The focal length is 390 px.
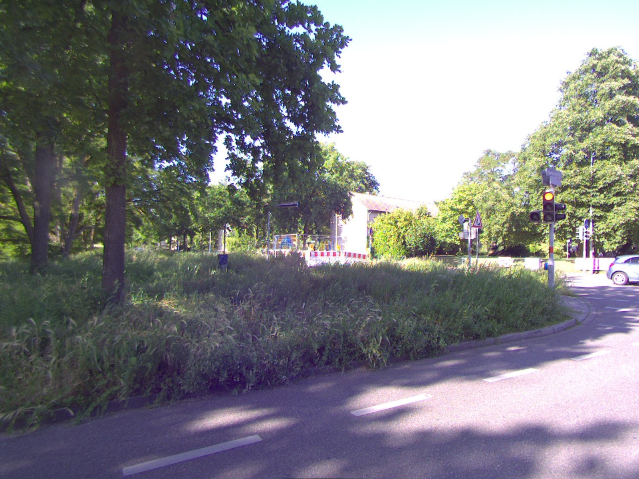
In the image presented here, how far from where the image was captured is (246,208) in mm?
43095

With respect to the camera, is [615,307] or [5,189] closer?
[615,307]

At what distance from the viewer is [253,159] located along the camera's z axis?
316 inches

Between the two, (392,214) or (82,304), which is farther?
(392,214)

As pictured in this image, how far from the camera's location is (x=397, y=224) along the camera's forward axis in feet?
159

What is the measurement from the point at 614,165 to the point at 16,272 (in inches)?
1314

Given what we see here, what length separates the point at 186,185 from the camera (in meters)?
31.5

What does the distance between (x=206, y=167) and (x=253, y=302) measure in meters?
8.57

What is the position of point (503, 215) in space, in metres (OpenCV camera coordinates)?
(14.65, -1.81, 31.34)

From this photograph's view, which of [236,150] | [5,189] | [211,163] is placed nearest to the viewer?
[236,150]

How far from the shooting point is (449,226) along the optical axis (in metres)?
40.9

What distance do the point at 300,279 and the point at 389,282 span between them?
6.53 feet

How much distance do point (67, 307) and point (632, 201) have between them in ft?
102

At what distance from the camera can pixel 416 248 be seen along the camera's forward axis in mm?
46075

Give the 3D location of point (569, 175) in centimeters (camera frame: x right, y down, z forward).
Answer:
(1814, -449, 2846)

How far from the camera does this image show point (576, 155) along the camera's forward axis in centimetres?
2828

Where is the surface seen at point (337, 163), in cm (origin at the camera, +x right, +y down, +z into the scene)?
(144, -605, 3238)

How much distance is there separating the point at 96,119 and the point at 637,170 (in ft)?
107

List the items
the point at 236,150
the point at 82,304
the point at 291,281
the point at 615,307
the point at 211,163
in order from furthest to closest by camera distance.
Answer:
1. the point at 211,163
2. the point at 615,307
3. the point at 291,281
4. the point at 236,150
5. the point at 82,304

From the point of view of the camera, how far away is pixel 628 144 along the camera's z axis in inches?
1199

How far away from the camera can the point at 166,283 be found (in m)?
7.62

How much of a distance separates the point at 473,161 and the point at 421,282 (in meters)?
58.0
